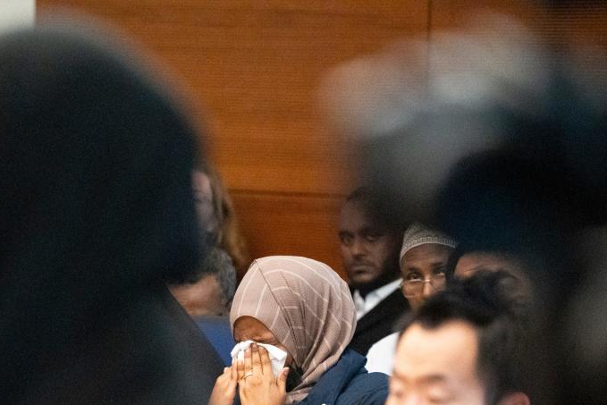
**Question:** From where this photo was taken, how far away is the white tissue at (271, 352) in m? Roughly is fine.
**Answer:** Approximately 3.7 metres.

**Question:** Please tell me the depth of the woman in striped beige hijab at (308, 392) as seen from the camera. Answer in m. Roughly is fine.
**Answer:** That's 3.6 metres.

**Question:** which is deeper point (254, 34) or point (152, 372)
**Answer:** I think point (254, 34).

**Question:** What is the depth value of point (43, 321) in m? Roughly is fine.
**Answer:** Roughly 2.1 metres from the viewpoint.

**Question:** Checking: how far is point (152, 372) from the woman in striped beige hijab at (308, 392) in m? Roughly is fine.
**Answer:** Around 1.5 metres, point to point.

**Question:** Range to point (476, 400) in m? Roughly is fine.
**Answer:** 2.7 metres or so.

